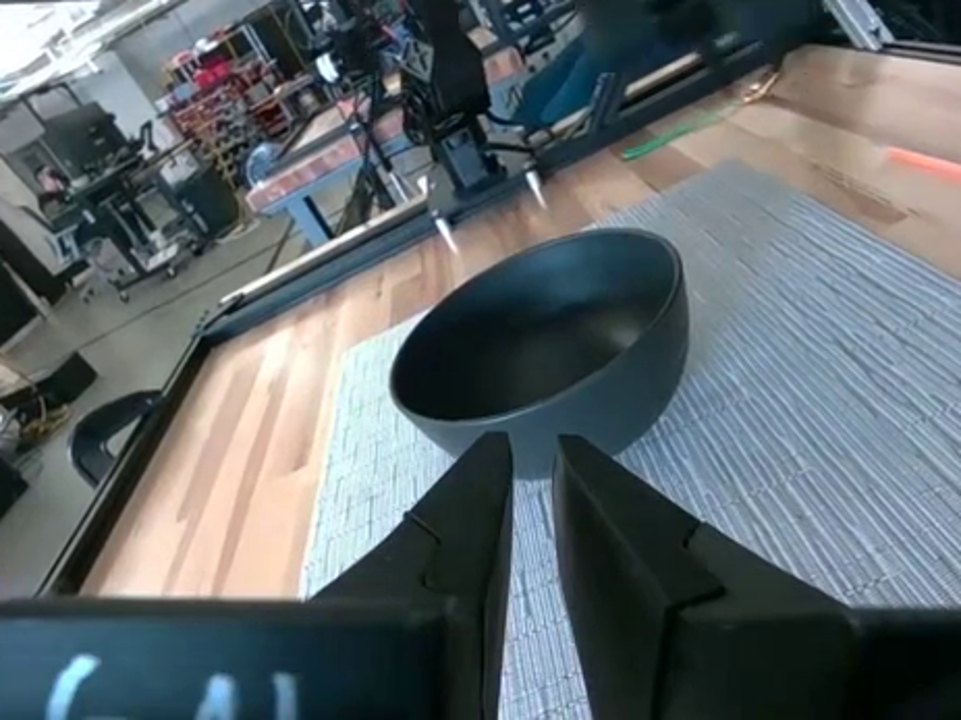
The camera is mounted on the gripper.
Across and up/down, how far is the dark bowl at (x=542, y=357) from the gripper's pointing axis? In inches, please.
It's 1.0 in to the right and 3.1 in down in the gripper's frame.
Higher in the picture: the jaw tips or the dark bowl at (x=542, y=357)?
In the picture, the dark bowl at (x=542, y=357) appears higher than the jaw tips.
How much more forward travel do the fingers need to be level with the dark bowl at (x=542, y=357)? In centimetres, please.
26.4 cm more.
